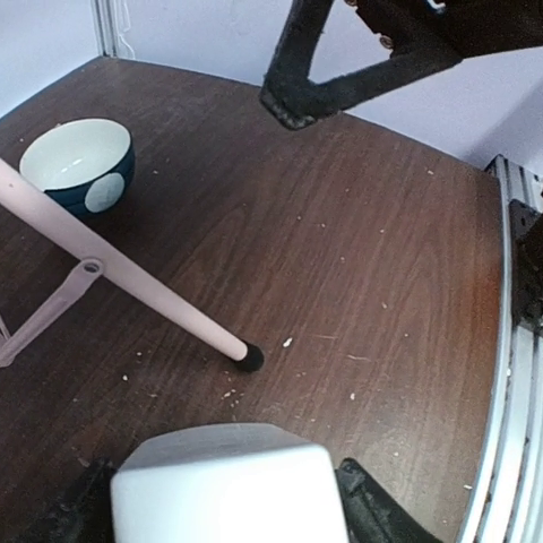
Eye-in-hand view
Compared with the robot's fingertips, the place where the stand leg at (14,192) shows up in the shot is higher.
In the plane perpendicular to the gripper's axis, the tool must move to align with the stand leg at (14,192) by 7.6 cm to the left and 6.7 cm up.
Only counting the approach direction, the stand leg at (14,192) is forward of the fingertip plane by 5.9 cm.
